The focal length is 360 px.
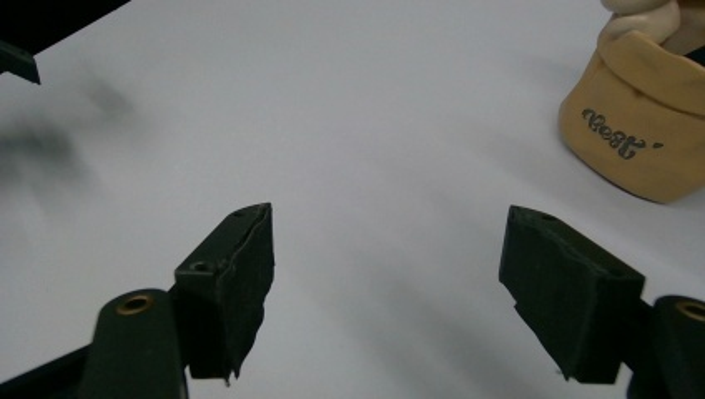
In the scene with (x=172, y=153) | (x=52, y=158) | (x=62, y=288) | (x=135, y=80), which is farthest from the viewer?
(x=135, y=80)

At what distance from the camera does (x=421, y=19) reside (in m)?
0.313

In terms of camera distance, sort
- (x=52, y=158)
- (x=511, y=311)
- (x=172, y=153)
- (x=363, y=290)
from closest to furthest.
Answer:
(x=511, y=311)
(x=363, y=290)
(x=172, y=153)
(x=52, y=158)

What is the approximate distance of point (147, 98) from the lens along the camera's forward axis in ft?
1.114

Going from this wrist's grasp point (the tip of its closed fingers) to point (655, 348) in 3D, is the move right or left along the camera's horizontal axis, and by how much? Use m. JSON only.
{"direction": "right", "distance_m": 0.041}

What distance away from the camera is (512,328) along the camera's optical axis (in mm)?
162

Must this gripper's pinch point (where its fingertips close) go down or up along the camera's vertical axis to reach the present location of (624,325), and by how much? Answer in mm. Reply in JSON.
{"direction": "down", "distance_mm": 17}

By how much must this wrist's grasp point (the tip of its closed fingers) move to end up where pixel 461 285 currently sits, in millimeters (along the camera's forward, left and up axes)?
(66, -45, -36)

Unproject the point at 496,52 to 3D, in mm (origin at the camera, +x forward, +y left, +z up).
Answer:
(269, -108, 110)

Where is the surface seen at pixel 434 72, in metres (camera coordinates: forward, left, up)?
(0.271, -0.062, 0.095)

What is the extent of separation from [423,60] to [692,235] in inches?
7.79

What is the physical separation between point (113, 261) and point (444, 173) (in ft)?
0.731

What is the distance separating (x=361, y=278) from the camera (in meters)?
0.192

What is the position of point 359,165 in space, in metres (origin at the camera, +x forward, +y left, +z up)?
(0.236, -0.005, 0.022)

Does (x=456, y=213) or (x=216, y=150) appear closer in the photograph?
(x=456, y=213)

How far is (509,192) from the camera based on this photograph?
0.202m

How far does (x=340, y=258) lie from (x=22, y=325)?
8.23 inches

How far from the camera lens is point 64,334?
0.216 metres

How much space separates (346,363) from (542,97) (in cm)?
20.3

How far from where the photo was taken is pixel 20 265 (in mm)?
258

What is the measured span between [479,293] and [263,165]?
163 mm

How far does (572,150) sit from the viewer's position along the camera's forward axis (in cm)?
20.7

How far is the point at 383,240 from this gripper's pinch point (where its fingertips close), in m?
0.091

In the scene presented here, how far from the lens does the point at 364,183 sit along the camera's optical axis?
22.7cm

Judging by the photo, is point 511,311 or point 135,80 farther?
point 135,80

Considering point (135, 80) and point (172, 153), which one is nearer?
point (172, 153)

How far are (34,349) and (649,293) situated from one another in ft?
1.086
